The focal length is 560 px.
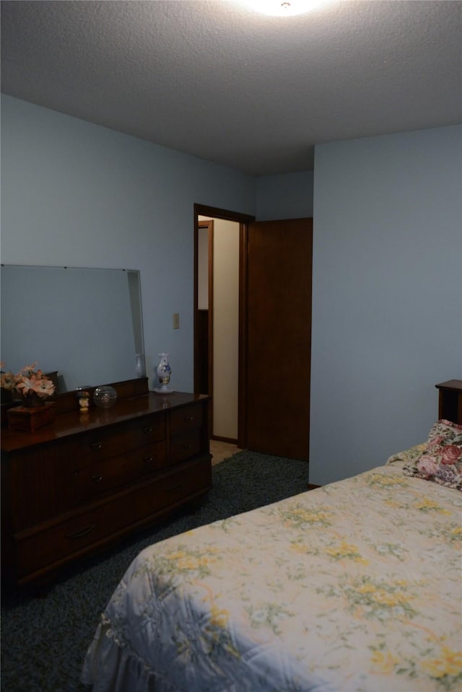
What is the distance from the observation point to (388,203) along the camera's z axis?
3.66 m

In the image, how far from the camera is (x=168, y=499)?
337cm

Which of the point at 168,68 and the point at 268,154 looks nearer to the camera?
the point at 168,68

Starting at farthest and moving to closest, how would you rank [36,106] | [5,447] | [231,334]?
[231,334] > [36,106] > [5,447]

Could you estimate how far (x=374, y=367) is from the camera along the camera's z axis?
12.4 feet

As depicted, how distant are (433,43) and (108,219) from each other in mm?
2083

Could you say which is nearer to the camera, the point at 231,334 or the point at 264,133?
the point at 264,133

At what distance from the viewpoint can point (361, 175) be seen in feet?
12.3

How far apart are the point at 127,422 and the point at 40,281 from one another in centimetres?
93

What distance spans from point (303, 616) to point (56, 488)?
5.29 feet

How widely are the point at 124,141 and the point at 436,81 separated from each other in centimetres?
193

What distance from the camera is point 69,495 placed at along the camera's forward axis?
2.76m

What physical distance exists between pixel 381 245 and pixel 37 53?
2330 millimetres

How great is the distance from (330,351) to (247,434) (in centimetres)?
149

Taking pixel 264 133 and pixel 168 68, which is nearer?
pixel 168 68

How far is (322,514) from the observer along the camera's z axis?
2064 mm

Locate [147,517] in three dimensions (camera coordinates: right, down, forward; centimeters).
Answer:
(-48, 99, 321)

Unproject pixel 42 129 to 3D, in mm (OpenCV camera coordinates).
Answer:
(-1043, -1196, 3078)

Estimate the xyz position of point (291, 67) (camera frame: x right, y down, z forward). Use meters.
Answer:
(0.27, -1.26, 2.52)

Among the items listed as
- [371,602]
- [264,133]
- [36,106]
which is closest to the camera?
[371,602]

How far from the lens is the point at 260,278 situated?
486cm

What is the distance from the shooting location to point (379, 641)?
135 centimetres

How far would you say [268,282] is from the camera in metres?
4.82
